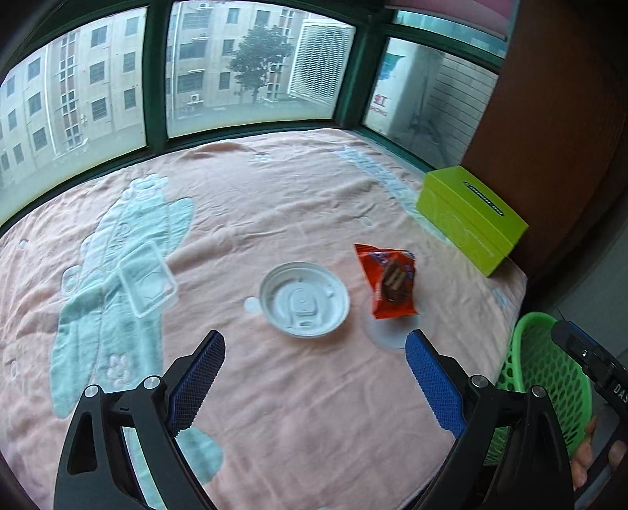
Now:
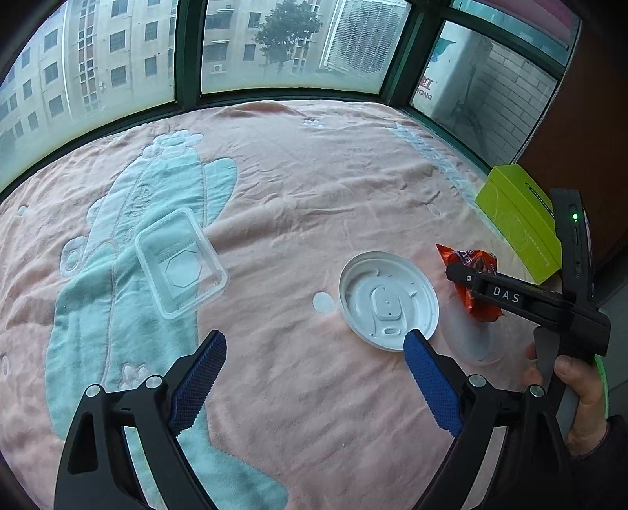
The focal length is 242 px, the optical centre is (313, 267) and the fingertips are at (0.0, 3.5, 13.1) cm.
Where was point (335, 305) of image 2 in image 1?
[260, 305]
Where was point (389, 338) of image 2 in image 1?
[304, 330]
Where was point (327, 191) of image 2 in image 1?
[263, 218]
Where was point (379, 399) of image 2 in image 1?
[296, 377]
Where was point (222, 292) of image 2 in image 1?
[178, 300]
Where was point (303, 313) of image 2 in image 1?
[235, 313]
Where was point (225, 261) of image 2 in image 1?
[180, 279]
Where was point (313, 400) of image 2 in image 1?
[241, 376]
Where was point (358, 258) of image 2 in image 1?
[279, 269]
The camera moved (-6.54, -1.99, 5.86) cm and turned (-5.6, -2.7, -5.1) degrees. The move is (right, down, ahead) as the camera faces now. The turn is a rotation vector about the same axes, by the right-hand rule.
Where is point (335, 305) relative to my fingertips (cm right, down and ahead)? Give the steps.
Match in image 1: (260, 305)
Lens distortion: small
With the camera's turn undone = (260, 305) rotated by (5.6, 2.7, 5.1) degrees = (270, 277)
Parallax in x = 270 - 335 = -65 px
Pixels from centre = 270 - 313 = -43 px
Depth = (focal length * move right - pixels from centre * move ahead) / parallax = (242 * (-6.54) - (-43) * 5.86) / (-65) = (-1582.68 - (-251.98)) / (-65) = -1330.7 / (-65) = 20.5 cm
Right of the camera = (x - centre x) * depth / focal length = (335 - 313) * 20.5 / 242 = 1.9 cm
Down from the camera = (y - centre y) * depth / focal length = (305 - 267) * 20.5 / 242 = 3.2 cm
Offset = (right, down, depth) - fingertips = (1.9, 3.2, 20.5) - (0.0, 3.5, 13.1) = (1.9, -0.3, 7.4) cm
Is that point where the fingertips would close? no
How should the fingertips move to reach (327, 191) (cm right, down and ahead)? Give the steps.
Match in image 1: (263, 218)
Lens distortion: small
With the camera's turn undone = (263, 218) rotated by (5.6, 2.7, 5.1) degrees = (279, 189)
Parallax in x = 279 - 327 = -48 px
Pixels from centre = 279 - 313 = -34 px
Depth = (focal length * move right - pixels from centre * move ahead) / parallax = (242 * (-6.54) - (-34) * 5.86) / (-48) = (-1582.68 - (-199.24)) / (-48) = -1383.44 / (-48) = 28.8 cm
Right of the camera ≈ 1.7 cm
Down from the camera ≈ -9.3 cm
Offset = (right, down, depth) - fingertips = (1.7, -9.3, 28.8) - (0.0, 3.5, 13.1) = (1.7, -12.8, 15.7) cm
Is that point where the fingertips would close? no
